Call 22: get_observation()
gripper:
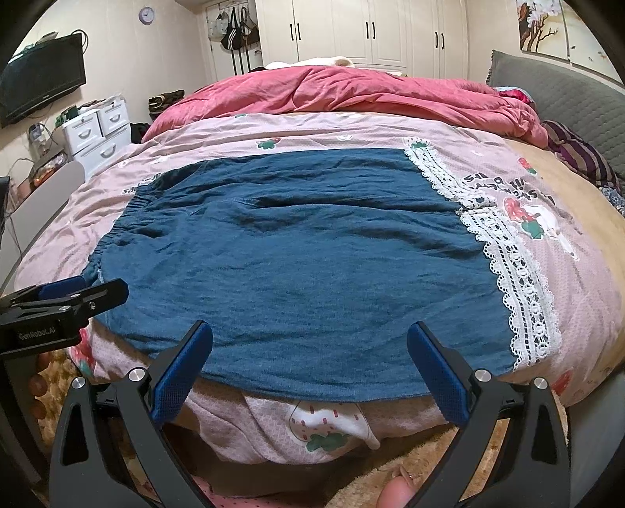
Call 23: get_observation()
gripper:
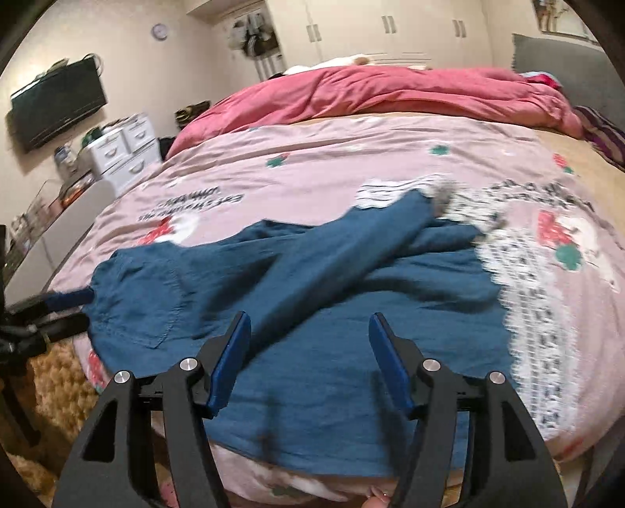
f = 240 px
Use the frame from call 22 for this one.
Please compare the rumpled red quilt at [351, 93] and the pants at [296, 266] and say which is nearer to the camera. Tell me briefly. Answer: Going with the pants.
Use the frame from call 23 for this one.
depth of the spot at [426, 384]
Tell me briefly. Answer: It's about 6.5 cm away.
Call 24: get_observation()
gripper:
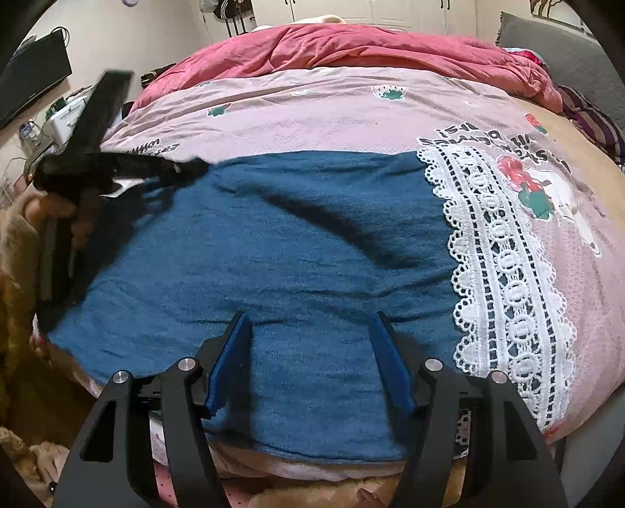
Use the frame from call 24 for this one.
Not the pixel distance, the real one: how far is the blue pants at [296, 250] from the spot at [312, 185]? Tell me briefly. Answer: Looks like 5.1 cm.
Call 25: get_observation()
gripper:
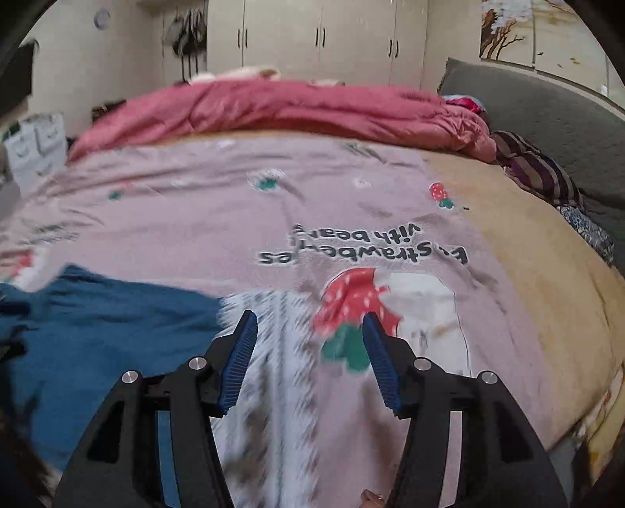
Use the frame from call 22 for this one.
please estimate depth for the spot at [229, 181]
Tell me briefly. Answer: It's roughly 32.2 cm from the lens.
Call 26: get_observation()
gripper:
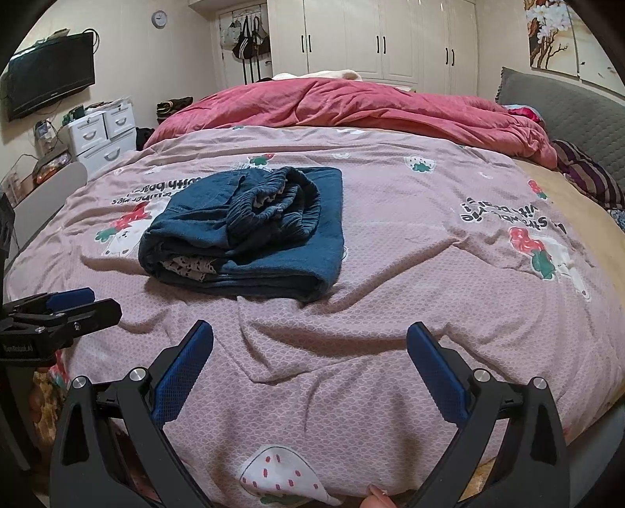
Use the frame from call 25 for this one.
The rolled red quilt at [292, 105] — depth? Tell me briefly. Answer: I'd say 65.7 cm.
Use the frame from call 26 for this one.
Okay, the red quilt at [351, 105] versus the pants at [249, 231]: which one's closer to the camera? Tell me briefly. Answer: The closer one is the pants.
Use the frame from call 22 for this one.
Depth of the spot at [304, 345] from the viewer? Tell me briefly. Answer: Approximately 15.0 cm.
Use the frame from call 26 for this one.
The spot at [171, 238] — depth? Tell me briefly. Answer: Looks like 17.5 cm.
